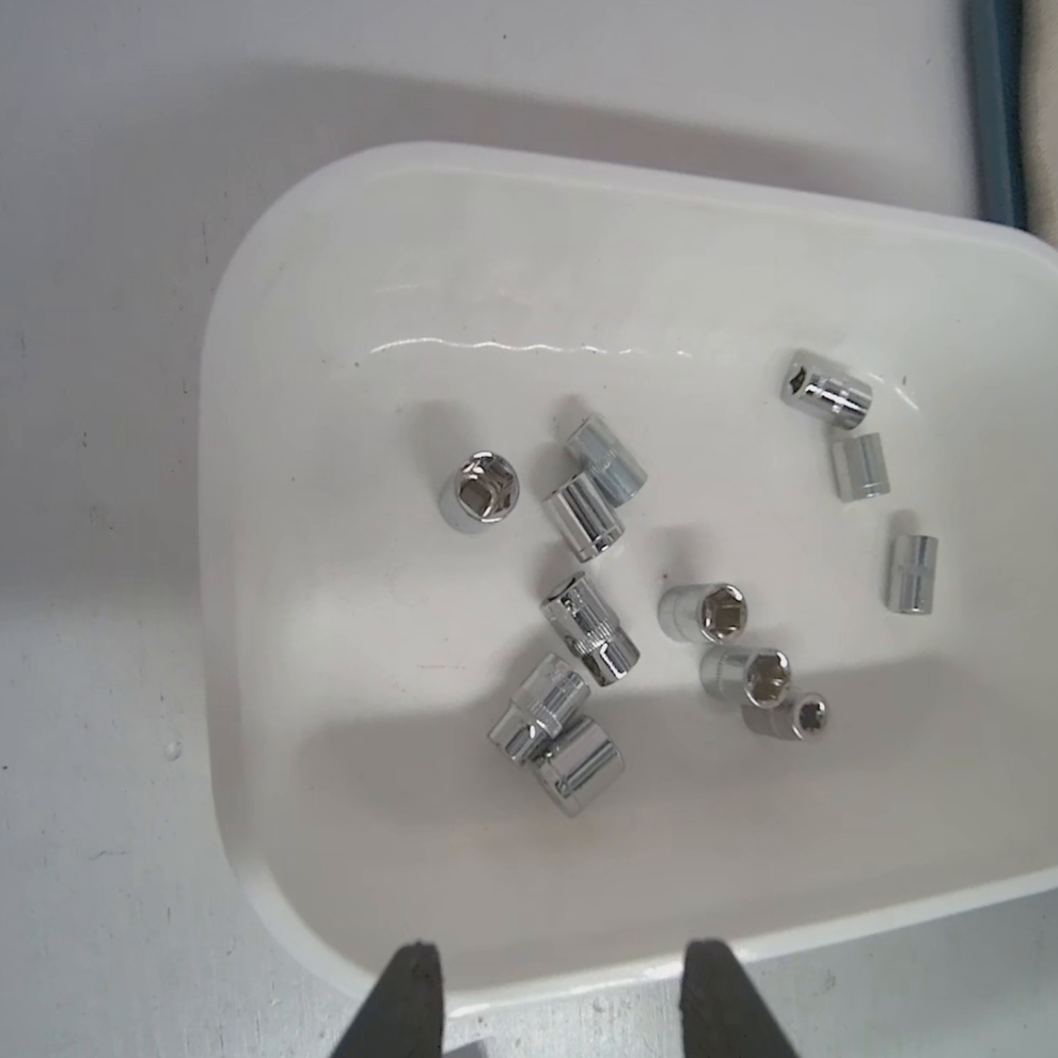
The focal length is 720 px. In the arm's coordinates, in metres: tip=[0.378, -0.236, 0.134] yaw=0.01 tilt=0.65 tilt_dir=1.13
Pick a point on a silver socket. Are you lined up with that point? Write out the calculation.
Silver socket: pixel (705, 613)
Where the gripper would land if it went straight down: (386, 776)
Offset right in the image ≈ 0.096 m
Offset up in the image ≈ 0.043 m
Image right, in the arm's axes = (cos(yaw), sin(yaw)) = (cos(0.01), sin(0.01)) = (1.000, 0.010)
Image up, in the arm's axes = (-sin(yaw), cos(yaw)) = (-0.010, 1.000)
Move = offset right × image right + offset up × image up = 0.096 × (1.000, 0.010) + 0.043 × (-0.010, 1.000) = (0.096, 0.044) m
Goal = tip + move = (0.378, -0.236) + (0.096, 0.044) = (0.474, -0.192) m
Length of the move = √(0.096² + 0.044²) = 0.106 m
Lined up (within 0.02 m)? 0.106 ≥ 0.02, so no
